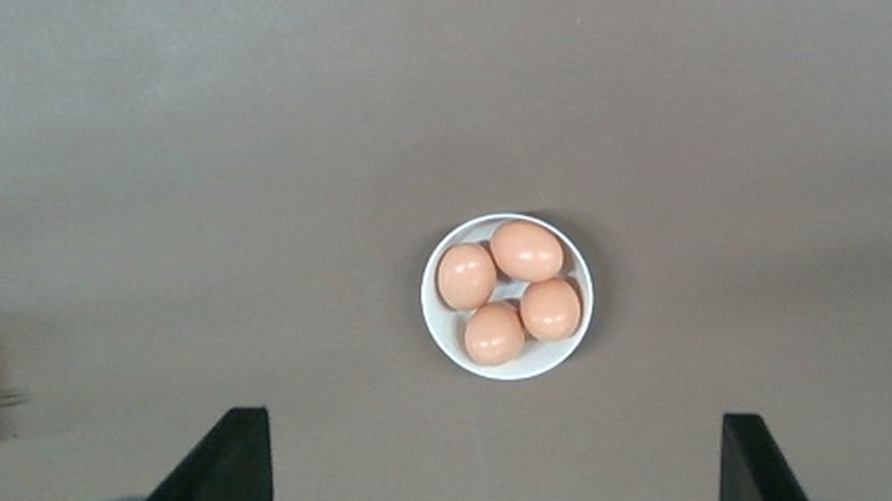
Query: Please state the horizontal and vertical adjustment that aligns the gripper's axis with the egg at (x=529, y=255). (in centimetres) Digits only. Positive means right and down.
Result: -0.2, 5.4
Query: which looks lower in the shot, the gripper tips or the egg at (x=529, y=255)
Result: the gripper tips
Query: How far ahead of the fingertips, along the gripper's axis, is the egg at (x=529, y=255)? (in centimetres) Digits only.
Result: 36.0
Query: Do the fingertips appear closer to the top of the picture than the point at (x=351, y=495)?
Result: yes
